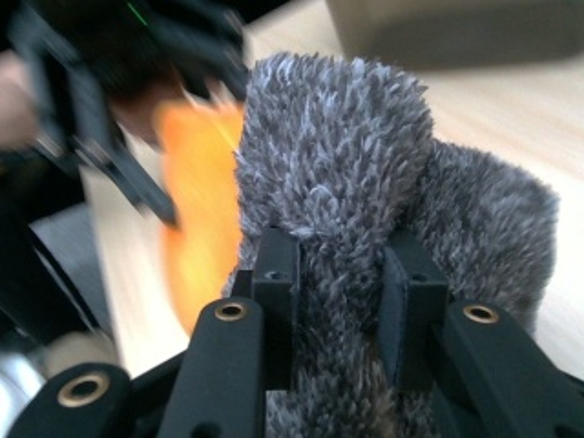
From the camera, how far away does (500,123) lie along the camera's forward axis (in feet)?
0.91

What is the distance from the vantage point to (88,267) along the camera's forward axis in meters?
1.36

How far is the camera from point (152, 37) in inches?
8.04

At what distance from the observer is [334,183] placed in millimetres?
84

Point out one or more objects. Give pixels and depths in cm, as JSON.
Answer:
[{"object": "grey fur", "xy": [336, 137], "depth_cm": 8.4}, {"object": "orange plush", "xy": [194, 192], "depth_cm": 16.3}]

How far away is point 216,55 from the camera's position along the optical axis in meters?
0.20

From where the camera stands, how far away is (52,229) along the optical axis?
158.5cm

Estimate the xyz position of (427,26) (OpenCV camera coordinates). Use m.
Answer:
(0.110, -0.155, 0.318)

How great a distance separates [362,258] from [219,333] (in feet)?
0.12

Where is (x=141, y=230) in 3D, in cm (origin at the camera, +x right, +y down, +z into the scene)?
(-12.3, 1.0, 32.4)

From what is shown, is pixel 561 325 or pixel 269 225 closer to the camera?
pixel 269 225

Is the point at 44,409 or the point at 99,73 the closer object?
the point at 44,409

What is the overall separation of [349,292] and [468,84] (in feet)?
0.96

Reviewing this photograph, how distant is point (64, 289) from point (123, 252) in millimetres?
222

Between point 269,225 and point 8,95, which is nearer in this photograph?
point 269,225

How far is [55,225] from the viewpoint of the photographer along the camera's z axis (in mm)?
1598

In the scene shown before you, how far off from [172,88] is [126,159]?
0.08 metres

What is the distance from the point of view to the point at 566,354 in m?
0.17
